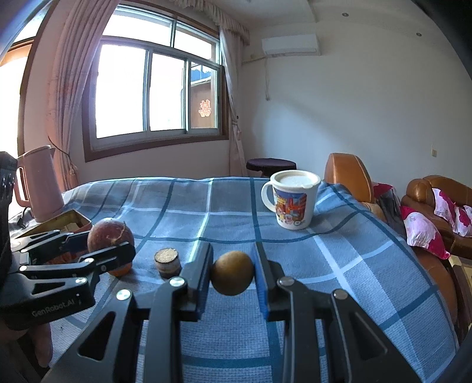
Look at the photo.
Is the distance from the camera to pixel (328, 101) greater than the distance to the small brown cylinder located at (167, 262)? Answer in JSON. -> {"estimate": true}
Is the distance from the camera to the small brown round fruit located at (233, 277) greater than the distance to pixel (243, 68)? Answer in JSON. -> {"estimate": false}
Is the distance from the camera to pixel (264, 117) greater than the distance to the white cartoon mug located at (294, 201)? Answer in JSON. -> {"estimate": true}
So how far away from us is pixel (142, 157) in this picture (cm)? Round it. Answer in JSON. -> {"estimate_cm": 140}
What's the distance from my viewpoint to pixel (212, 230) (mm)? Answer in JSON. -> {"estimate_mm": 337}
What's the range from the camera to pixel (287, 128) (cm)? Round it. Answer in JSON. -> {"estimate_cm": 225}
